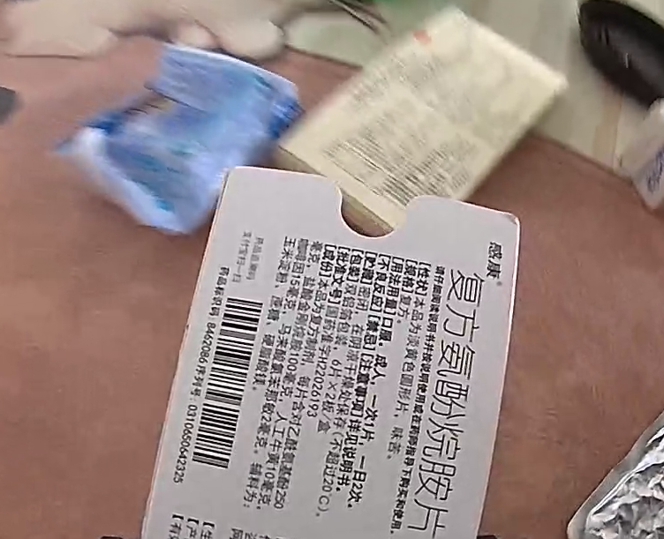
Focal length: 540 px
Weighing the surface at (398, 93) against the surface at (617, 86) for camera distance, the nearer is the surface at (398, 93).
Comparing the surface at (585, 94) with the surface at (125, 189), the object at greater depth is the surface at (585, 94).
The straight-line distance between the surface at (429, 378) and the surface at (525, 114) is 17 cm.
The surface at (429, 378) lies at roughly 11 cm from the camera.
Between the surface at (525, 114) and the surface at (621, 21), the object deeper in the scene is the surface at (621, 21).
